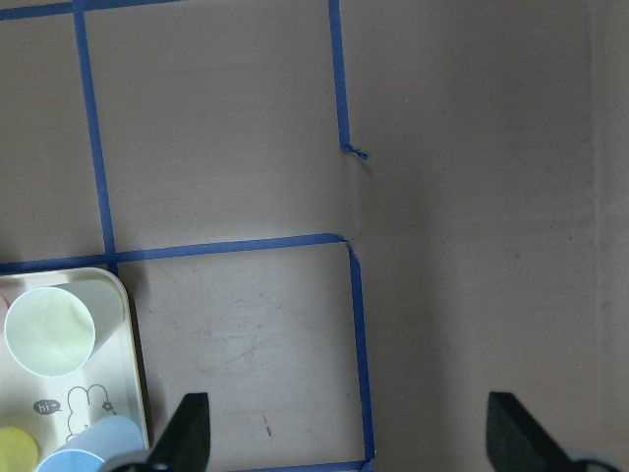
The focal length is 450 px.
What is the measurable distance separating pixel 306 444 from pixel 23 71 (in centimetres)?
46.0

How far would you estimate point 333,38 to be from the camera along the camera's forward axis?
1.393ft

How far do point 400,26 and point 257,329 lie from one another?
0.322m

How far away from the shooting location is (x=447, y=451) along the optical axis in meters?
0.469

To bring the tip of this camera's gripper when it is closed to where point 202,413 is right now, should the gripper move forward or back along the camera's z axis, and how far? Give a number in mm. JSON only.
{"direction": "back", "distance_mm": 25}

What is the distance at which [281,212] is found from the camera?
44.3cm

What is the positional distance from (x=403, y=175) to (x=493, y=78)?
4.87 inches

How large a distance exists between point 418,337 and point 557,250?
0.161 meters

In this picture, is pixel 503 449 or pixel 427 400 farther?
pixel 427 400

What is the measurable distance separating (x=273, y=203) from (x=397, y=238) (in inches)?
4.95

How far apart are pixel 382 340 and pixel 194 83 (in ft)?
1.018

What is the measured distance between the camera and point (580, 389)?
18.18 inches

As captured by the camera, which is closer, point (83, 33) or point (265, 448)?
point (83, 33)

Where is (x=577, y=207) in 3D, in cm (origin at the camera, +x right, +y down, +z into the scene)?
(25.2, -2.7, 44.1)

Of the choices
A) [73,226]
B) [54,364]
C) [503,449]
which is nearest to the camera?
[503,449]

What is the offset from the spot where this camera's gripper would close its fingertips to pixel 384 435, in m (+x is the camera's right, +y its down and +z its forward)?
(0.056, 0.147, 0.307)

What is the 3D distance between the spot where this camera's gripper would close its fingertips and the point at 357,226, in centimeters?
29.2

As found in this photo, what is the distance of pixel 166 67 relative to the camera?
16.86 inches

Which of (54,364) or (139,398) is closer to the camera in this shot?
(54,364)

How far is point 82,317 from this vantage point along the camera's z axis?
45.5 cm

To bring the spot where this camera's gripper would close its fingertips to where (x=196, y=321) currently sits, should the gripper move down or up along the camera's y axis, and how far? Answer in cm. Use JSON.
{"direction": "down", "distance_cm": 2.7}

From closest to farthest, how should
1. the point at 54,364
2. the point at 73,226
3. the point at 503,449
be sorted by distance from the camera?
the point at 503,449, the point at 54,364, the point at 73,226

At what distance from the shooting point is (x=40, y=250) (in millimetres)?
449

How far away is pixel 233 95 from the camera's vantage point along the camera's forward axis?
43.1 centimetres

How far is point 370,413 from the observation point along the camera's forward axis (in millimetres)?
465

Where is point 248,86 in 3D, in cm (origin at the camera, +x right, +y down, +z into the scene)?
(-6.7, -14.1, 43.0)

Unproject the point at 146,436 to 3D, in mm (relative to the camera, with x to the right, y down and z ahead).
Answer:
(-175, 204, 462)
